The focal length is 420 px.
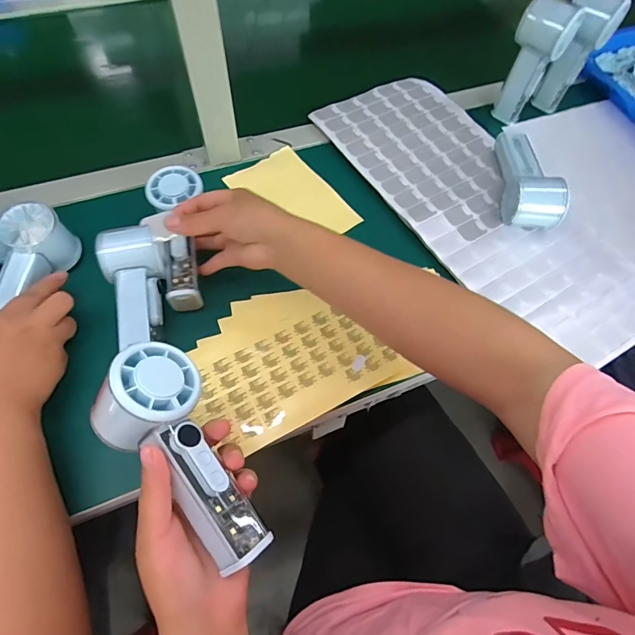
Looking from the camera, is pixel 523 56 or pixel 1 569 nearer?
pixel 1 569

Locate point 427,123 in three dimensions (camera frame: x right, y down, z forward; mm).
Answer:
(158, -279, 599)

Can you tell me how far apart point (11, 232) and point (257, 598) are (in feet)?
2.89

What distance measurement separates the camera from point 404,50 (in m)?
1.07

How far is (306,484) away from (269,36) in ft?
3.80

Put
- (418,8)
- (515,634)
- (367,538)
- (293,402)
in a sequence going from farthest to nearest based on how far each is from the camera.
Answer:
(418,8), (367,538), (293,402), (515,634)

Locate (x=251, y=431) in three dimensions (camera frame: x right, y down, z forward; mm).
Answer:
(-61, 104, 386)

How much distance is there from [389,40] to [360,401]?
3.350 feet

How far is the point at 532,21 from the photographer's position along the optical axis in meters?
0.51

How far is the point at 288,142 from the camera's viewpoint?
0.58 metres

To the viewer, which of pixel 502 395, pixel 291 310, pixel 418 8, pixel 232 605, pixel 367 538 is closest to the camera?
pixel 232 605

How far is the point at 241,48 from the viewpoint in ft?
3.77

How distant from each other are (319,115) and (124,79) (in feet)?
2.33

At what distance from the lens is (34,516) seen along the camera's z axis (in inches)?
12.20

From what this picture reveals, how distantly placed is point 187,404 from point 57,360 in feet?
0.61

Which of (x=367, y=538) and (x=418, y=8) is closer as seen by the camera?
(x=367, y=538)

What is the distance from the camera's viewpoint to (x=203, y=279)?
461 millimetres

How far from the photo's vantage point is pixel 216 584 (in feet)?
0.85

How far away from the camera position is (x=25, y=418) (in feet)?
1.10

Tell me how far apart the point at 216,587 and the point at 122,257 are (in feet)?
1.02

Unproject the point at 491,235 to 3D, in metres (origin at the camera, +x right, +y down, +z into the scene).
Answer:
(0.209, -0.098, 0.497)

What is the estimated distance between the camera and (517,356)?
0.30m
